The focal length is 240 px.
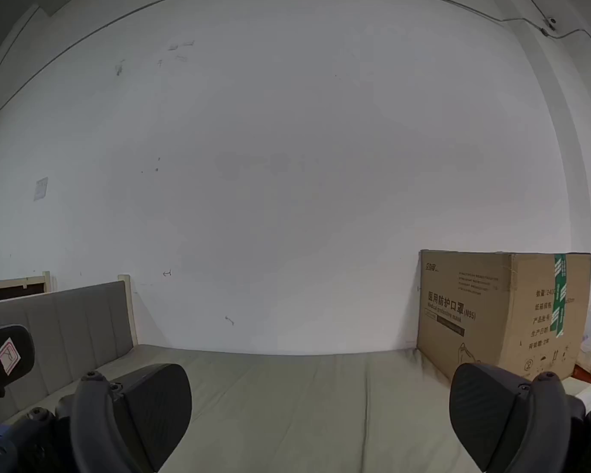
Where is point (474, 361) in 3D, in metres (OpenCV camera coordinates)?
(0.580, 0.402, 0.578)

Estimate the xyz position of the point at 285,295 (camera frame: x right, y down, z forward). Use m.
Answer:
(-0.047, 0.275, 1.111)

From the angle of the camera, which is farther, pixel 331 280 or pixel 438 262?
pixel 331 280

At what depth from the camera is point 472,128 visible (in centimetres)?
108.8

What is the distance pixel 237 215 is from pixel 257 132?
1.418ft

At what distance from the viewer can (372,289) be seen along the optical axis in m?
1.090

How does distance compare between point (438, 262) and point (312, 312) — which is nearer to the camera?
point (438, 262)

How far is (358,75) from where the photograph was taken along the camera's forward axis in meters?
1.145

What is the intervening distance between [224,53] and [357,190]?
1182 millimetres

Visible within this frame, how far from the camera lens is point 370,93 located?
1136 millimetres

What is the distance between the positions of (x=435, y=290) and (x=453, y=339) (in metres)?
0.246

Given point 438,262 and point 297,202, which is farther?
point 297,202

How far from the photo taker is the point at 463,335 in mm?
673

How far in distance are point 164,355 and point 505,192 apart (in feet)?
6.807

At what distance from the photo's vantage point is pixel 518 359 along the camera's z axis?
45.1 cm

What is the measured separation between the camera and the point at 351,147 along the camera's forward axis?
1.128 m

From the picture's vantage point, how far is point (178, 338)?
112.9 cm

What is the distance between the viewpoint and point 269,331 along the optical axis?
3.630 feet

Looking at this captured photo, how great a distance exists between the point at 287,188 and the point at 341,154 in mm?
312

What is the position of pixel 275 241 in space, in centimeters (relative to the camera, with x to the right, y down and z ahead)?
(-9.5, 2.2, 112.8)

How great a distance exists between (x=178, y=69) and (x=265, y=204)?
111.1 cm
